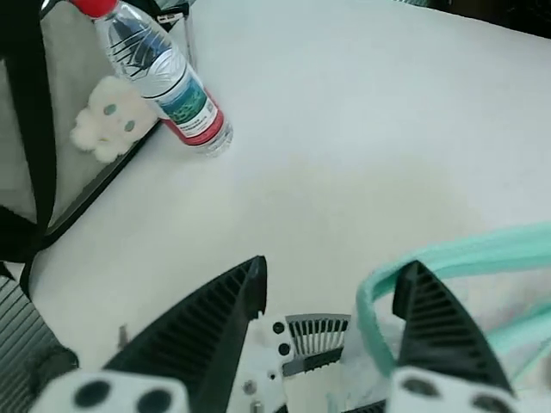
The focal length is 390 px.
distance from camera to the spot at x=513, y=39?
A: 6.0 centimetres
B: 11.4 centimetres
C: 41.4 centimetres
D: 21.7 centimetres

C: 41.4 centimetres

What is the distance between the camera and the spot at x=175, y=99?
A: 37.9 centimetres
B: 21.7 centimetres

A: 37.9 centimetres

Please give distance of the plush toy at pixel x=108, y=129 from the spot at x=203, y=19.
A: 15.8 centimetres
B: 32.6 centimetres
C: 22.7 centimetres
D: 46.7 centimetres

C: 22.7 centimetres

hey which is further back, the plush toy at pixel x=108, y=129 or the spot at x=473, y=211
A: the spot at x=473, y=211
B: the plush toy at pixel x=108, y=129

B: the plush toy at pixel x=108, y=129

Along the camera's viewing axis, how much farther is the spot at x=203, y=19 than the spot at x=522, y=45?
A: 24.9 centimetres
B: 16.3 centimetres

B: 16.3 centimetres

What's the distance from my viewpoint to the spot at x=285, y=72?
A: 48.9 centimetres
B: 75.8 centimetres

A: 48.9 centimetres

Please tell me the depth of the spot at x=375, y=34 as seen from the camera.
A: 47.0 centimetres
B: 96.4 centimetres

A: 47.0 centimetres

